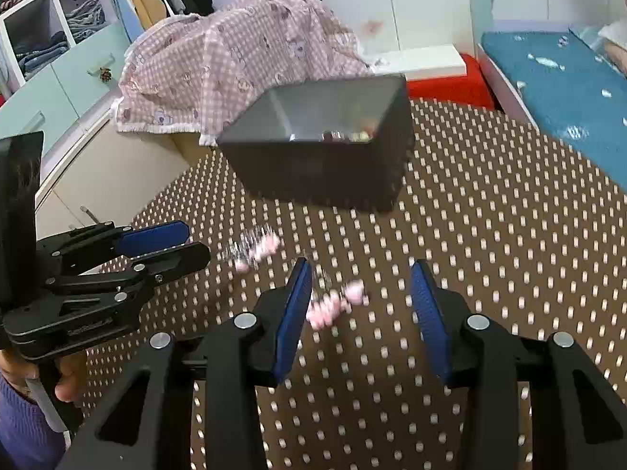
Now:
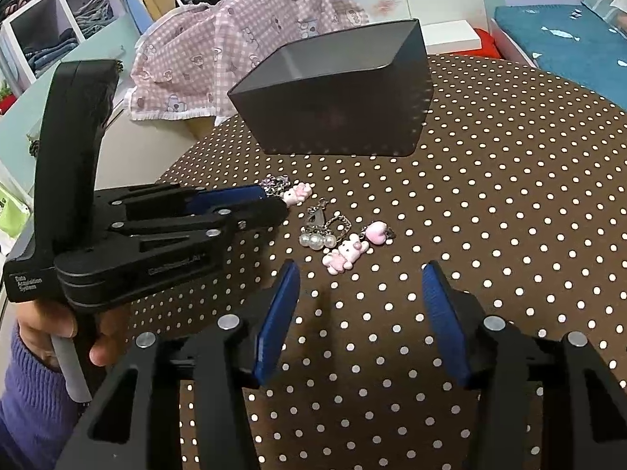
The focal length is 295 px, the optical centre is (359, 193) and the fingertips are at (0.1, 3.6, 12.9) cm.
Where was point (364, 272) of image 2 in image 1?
[343, 327]
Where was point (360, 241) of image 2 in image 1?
[340, 299]
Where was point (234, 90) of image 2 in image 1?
[222, 138]
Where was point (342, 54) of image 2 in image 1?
[330, 108]
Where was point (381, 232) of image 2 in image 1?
[359, 292]
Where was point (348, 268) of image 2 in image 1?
[328, 324]
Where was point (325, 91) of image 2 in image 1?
[314, 152]
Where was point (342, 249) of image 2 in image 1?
[323, 306]
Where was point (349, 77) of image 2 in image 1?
[336, 143]
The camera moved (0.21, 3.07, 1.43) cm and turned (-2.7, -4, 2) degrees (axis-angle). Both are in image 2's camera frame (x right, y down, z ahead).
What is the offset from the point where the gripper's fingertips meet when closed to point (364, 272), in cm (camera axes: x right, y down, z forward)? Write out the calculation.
Same point in image 1: (343, 327)
Lens distortion: too large to triangulate
Depth ≈ 15.2 cm
Right of the camera = (x - centre x) · depth / focal length = (364 - 359) · 15.2 / 295 = 0.3 cm
Down from the camera = (y - centre y) · depth / focal length = (272 - 193) · 15.2 / 295 = 4.1 cm
From the fingertips = (right, down, depth) - fingertips = (0.3, 4.1, 15.2) - (0.1, 3.6, 12.9) = (0.2, 0.5, 2.3) cm
Would the fingertips close on that exact spot? no
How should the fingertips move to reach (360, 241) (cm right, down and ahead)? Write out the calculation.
Same point in image 1: (340, 299)
Lens distortion: too large to triangulate
Depth ≈ 16.5 cm
Right of the camera = (x - centre x) · depth / focal length = (360 - 359) · 16.5 / 295 = 0.1 cm
Down from the camera = (y - centre y) · depth / focal length = (241 - 193) · 16.5 / 295 = 2.7 cm
From the fingertips = (right, down, depth) - fingertips = (0.1, 2.7, 16.5) - (0.1, 3.6, 12.9) = (0.0, -0.9, 3.6) cm
Would the fingertips close on that exact spot? no
